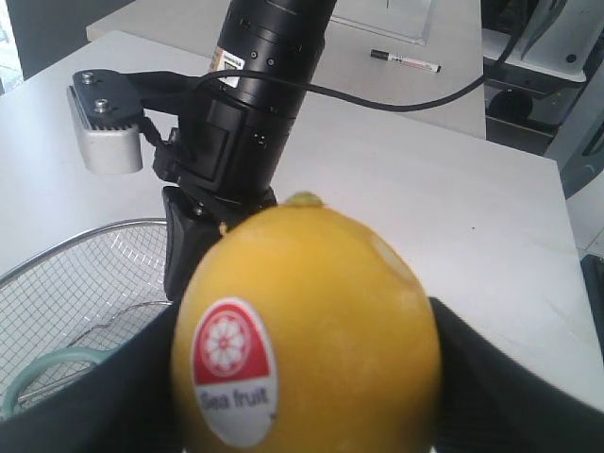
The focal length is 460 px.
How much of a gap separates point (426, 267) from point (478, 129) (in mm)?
339

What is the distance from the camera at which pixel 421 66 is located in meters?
0.868

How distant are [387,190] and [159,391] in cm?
53.4

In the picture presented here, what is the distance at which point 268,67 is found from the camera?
25.1 centimetres

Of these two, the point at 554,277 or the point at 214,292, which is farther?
the point at 554,277

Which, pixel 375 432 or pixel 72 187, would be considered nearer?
pixel 375 432

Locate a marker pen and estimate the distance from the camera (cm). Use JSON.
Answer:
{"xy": [406, 63], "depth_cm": 87.0}

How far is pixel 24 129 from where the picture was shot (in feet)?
1.901

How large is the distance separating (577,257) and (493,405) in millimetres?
573

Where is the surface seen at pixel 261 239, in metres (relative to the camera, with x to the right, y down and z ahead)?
(-0.007, 0.006, 0.089)

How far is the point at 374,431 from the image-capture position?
7.8 cm

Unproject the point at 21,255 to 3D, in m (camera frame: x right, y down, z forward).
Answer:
(-0.260, 0.046, 0.437)

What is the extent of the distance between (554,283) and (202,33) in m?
0.697

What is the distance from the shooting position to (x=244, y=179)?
0.274 m

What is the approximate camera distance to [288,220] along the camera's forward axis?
0.093 meters

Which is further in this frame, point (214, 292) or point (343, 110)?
point (343, 110)

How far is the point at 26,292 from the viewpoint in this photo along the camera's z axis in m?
0.369

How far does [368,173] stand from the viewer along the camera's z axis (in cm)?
62.1

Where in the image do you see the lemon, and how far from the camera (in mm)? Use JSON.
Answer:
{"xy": [311, 330], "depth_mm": 78}
